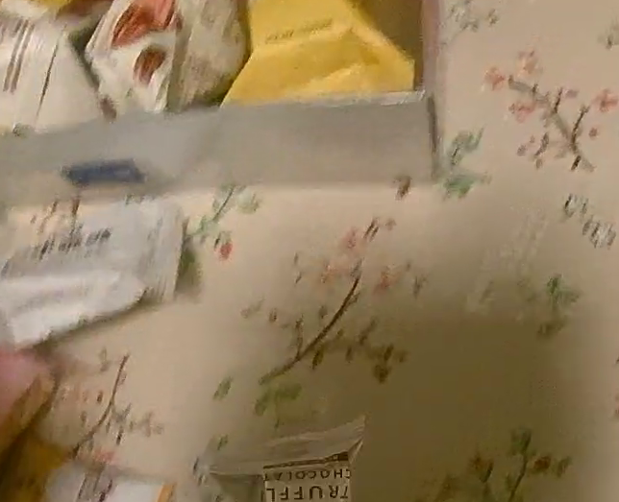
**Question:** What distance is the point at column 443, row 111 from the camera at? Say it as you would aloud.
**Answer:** eleven inches

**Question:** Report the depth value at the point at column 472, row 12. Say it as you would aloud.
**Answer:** twelve inches

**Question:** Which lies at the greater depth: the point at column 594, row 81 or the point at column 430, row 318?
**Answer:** the point at column 594, row 81

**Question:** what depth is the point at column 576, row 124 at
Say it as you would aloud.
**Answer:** ten inches

